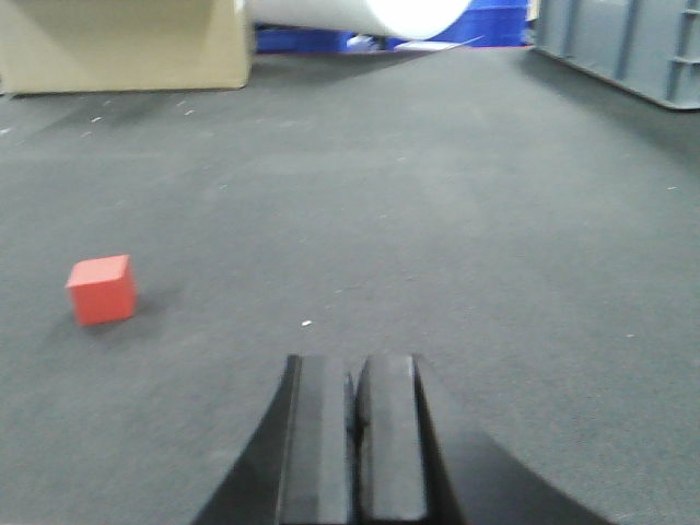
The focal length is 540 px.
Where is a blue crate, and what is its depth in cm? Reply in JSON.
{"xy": [288, 38], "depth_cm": 137.8}
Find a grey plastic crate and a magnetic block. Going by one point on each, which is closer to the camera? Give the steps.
Grey plastic crate: at (640, 44), depth ≈ 84.5 cm
Magnetic block: at (101, 284), depth ≈ 39.1 cm
Depths: 39.1 < 84.5
Closer: magnetic block
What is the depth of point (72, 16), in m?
0.973
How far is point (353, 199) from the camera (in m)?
0.582
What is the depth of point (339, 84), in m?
1.039
